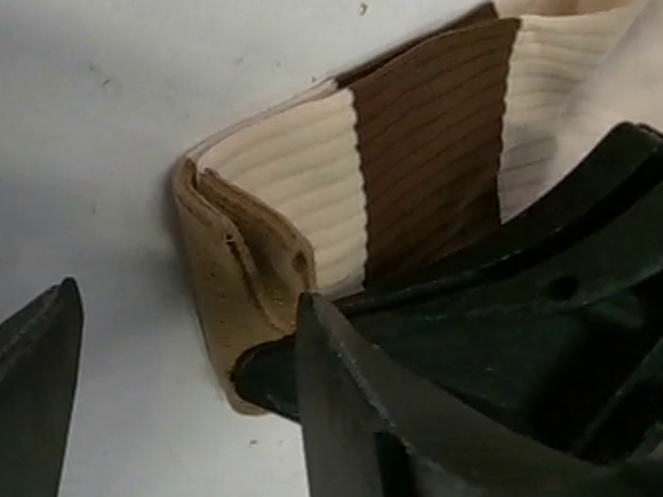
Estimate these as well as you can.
Is it the point at (484, 32) or the point at (523, 139) that's farther from the camera? Answer: The point at (523, 139).
Looking at this photo, would you say the point at (281, 305) is nearer to the camera than the point at (644, 96)? Answer: Yes.
camera to the point at (174, 453) longer than camera to the point at (330, 462)? Answer: Yes.
